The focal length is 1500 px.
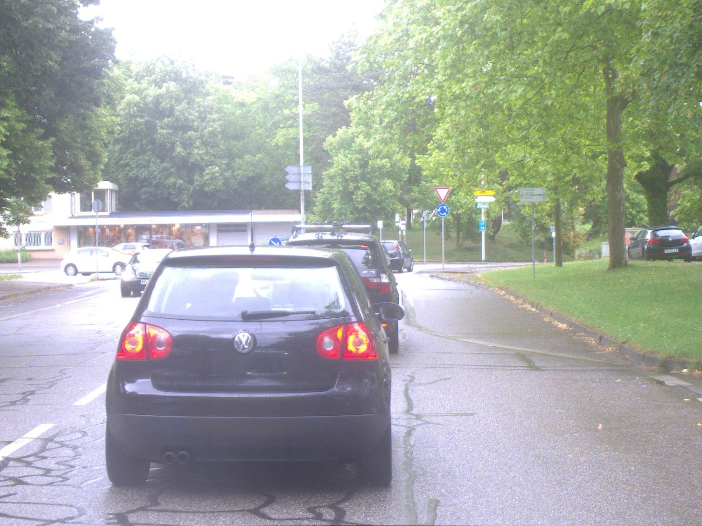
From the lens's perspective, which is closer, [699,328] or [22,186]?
[699,328]

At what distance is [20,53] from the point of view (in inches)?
1027

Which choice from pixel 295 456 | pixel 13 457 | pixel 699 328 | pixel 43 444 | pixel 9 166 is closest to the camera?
pixel 295 456

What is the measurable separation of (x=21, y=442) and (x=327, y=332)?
149 inches

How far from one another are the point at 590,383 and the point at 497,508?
782cm

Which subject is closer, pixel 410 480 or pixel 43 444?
pixel 410 480

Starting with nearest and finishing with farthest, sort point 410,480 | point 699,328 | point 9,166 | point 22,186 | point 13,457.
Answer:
1. point 410,480
2. point 13,457
3. point 699,328
4. point 9,166
5. point 22,186

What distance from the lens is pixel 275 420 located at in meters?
8.46

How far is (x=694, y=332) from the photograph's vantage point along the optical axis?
20.7 meters

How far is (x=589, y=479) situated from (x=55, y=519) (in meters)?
3.43

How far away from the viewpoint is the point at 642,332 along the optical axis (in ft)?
72.2

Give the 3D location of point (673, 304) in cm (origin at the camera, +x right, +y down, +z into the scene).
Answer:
(606, 78, 2823)

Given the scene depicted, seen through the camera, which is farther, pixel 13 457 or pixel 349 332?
pixel 13 457

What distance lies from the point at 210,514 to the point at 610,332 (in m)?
16.1

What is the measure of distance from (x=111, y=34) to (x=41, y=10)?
115 inches

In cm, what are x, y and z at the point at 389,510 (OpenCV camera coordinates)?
(22, 140, 856)

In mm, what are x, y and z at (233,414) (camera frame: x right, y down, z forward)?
(-663, 847, 8458)

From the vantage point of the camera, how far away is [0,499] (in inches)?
347

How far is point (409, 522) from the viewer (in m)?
8.26

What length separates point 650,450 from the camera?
36.0ft

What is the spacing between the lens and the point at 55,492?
8978 mm

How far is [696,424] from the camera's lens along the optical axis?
495 inches

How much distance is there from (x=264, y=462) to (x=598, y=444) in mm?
3842
